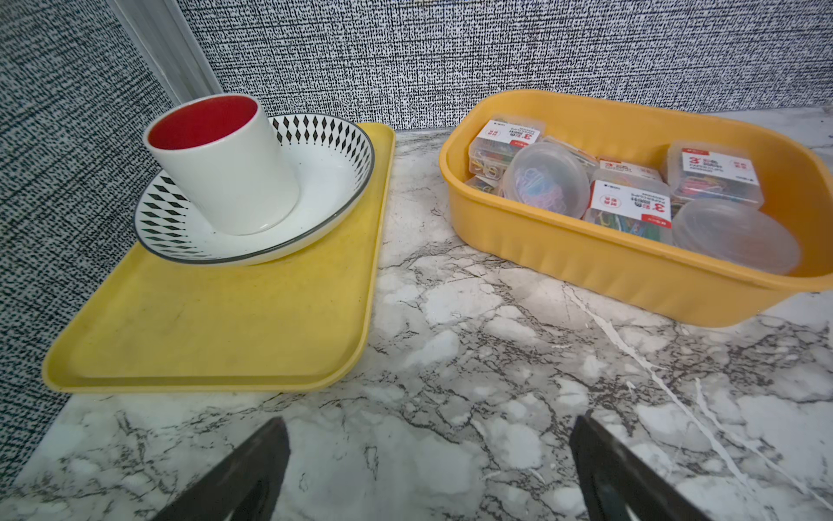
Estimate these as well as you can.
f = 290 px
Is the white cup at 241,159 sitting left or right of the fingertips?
Hmm, left.
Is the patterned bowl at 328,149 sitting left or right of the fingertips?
Hmm, left.
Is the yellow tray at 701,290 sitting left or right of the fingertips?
Hmm, right.
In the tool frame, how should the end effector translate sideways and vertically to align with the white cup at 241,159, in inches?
You'd move 5.3 inches left and 2.2 inches up.
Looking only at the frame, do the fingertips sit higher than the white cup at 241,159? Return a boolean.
False.
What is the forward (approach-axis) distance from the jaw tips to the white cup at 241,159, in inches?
6.2 inches forward.
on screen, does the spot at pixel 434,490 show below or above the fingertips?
The spot at pixel 434,490 appears below the fingertips in the frame.
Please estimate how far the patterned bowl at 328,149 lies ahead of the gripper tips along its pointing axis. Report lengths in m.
About 0.271 metres, forward only.
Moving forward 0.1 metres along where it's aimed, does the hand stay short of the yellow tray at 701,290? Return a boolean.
False
